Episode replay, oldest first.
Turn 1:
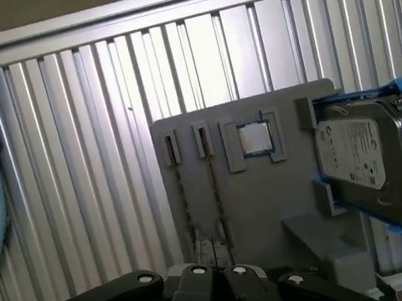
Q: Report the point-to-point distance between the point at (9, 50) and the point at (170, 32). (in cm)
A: The distance is about 17.7 centimeters.
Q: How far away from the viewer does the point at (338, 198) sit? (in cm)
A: Its depth is about 34.5 centimeters.
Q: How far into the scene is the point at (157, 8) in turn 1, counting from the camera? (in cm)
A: Maybe 36.2 centimeters.
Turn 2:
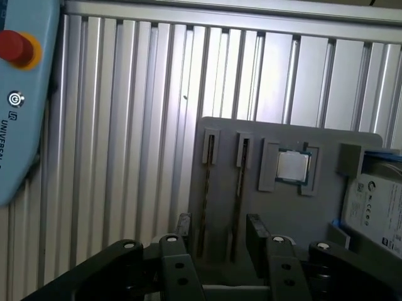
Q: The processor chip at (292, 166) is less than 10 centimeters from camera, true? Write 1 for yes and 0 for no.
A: 0
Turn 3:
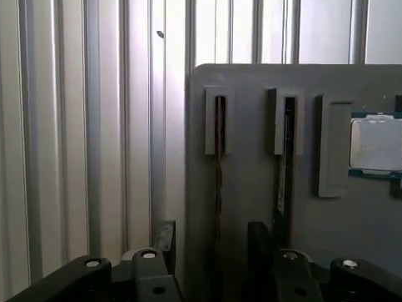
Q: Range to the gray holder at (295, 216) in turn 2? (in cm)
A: I'd say 28.4 centimeters.
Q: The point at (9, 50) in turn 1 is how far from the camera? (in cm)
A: It's 35.3 centimeters away.
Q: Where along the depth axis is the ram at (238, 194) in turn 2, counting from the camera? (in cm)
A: It's about 28.1 centimeters away.
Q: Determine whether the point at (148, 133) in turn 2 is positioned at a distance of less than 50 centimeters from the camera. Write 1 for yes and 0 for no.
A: 1
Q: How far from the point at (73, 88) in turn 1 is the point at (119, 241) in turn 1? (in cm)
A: My estimate is 18.0 centimeters.
